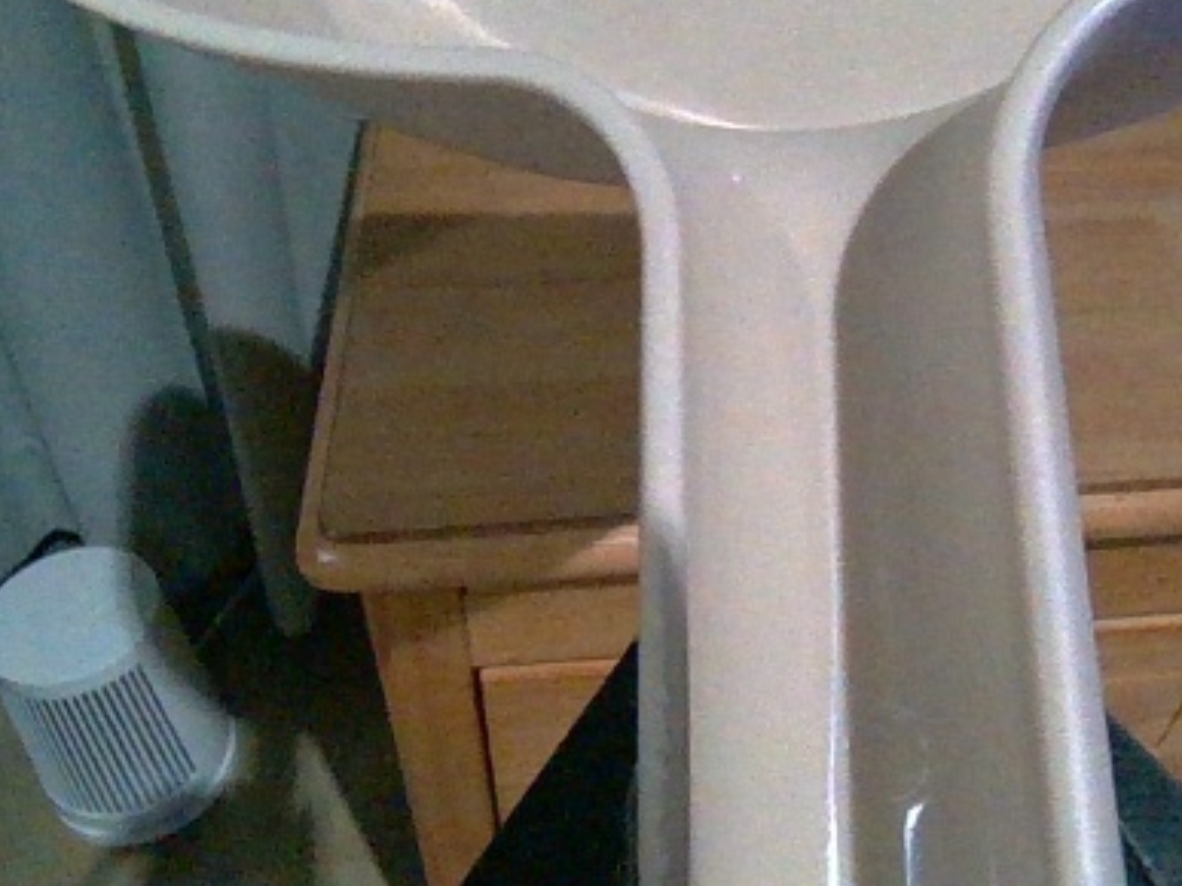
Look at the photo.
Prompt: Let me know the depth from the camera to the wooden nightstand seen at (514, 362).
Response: It's 50.0 cm away.

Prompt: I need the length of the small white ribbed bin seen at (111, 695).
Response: It's about 20.6 cm long.

